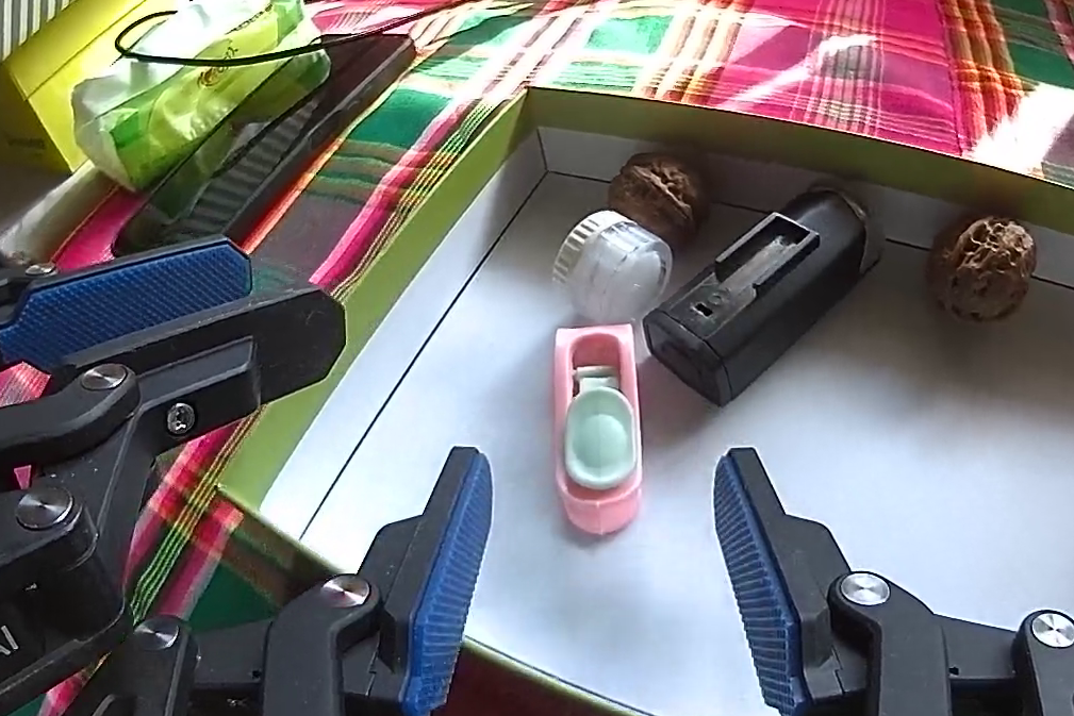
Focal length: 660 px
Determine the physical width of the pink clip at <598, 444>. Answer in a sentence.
A grasp on the pink clip at <598, 444> requires a jaw opening of about 1.7 centimeters.
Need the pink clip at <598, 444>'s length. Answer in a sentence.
The true length of the pink clip at <598, 444>, not its pixel size, is 4.6 centimeters.
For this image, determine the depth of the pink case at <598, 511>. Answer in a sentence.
From where the picture was taken, the pink case at <598, 511> is about 13.2 centimeters away.
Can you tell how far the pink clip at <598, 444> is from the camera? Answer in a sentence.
From where the picture was taken, the pink clip at <598, 444> is about 12.9 centimeters away.
